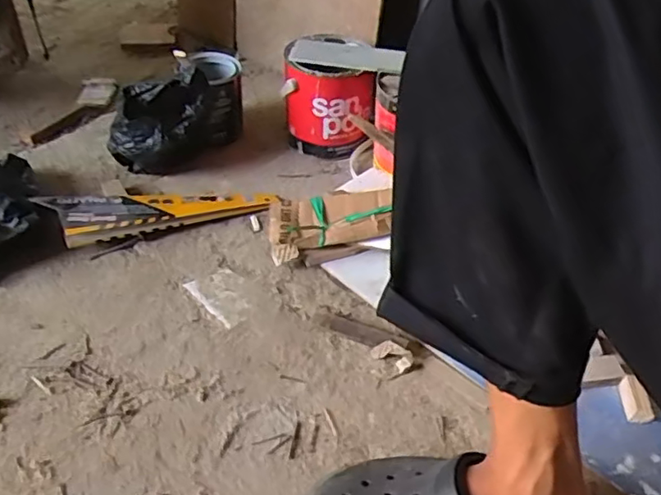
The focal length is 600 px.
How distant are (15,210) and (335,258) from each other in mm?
424

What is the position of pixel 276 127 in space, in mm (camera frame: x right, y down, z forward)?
(-95, -212, 1059)

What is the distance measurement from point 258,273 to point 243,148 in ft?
0.947

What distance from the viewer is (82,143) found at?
100.0 centimetres

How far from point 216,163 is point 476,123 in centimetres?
67.2

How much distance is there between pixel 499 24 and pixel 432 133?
9.4 centimetres

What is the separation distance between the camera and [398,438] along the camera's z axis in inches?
25.69

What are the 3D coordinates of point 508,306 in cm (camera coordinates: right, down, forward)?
(12.3, 4.1, 41.5)

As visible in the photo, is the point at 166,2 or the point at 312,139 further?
the point at 166,2

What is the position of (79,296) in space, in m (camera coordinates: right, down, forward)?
(-0.317, 0.062, 0.756)

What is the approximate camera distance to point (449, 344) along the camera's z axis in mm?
460

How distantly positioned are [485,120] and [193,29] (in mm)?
1151

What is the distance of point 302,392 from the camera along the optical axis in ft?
2.248

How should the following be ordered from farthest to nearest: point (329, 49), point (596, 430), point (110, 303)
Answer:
1. point (329, 49)
2. point (110, 303)
3. point (596, 430)

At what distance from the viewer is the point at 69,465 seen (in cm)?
60.4

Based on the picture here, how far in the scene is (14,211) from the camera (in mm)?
781

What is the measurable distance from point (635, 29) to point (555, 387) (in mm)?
255

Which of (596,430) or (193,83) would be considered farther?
(193,83)

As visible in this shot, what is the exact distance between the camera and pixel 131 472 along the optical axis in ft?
1.991

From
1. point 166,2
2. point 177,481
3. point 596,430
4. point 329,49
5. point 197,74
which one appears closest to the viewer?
point 177,481

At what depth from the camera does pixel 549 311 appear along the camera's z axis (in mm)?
409

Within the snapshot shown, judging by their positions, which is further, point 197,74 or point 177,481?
point 197,74

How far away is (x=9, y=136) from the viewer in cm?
106.2
